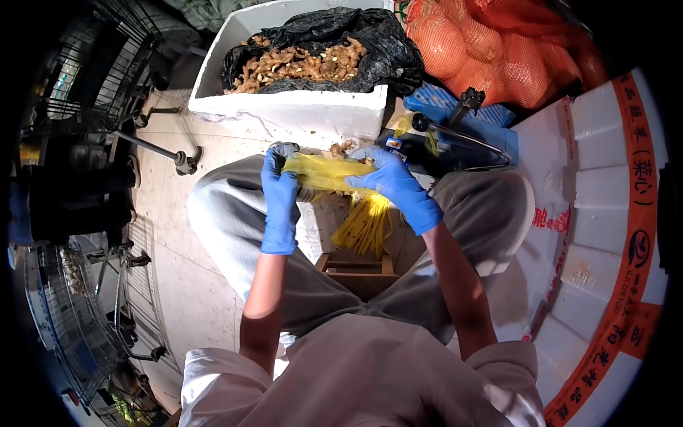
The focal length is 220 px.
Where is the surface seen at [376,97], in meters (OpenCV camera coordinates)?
(0.083, -0.273, 0.434)

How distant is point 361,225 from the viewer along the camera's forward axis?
0.750m

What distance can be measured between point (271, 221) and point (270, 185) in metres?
0.051

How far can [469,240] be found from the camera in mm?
294

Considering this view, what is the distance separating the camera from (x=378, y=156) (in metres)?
0.305

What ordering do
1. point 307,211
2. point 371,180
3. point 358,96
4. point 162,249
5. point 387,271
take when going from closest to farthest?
point 371,180 < point 358,96 < point 387,271 < point 307,211 < point 162,249

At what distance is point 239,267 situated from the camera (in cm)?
32.9

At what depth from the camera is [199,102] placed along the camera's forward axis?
49.1 centimetres

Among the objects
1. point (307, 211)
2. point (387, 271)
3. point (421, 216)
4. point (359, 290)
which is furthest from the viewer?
point (307, 211)

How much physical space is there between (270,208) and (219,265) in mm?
158

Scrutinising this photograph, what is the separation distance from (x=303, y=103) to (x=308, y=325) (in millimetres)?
490

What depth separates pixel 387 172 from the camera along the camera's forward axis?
287mm

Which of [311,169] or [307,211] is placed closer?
[311,169]

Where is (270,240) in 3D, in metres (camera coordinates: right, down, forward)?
(-0.094, 0.030, 0.287)

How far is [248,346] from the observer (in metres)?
0.275

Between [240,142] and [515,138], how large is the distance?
3.118 ft

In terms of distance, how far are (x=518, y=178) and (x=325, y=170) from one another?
313 mm

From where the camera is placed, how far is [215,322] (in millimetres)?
849

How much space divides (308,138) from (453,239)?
643 millimetres

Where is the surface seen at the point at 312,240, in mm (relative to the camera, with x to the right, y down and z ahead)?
(-100, 78, 781)

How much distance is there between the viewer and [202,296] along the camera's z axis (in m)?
0.868

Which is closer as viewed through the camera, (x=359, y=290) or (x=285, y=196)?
(x=285, y=196)

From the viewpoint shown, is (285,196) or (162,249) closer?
(285,196)
